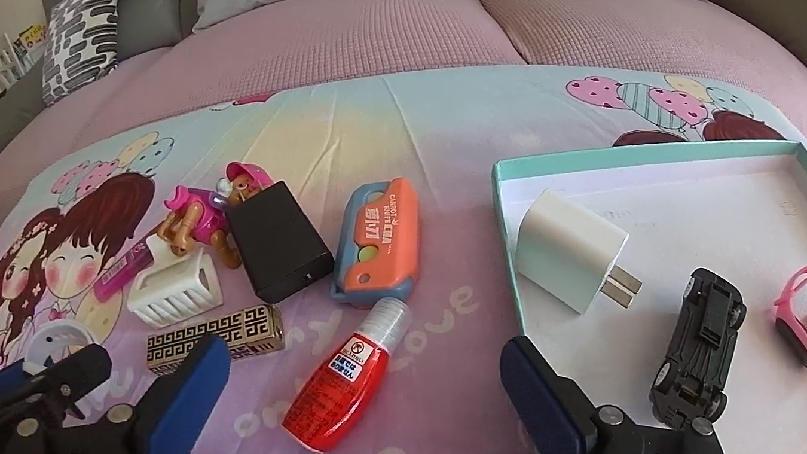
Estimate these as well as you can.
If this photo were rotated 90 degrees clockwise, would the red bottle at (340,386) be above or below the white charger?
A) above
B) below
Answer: A)
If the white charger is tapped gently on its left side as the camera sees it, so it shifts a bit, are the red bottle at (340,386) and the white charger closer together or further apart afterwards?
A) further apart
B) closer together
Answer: A)
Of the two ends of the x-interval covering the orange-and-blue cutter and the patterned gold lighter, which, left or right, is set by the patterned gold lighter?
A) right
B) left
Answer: B)
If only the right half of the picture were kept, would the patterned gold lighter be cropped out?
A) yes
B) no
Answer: A)
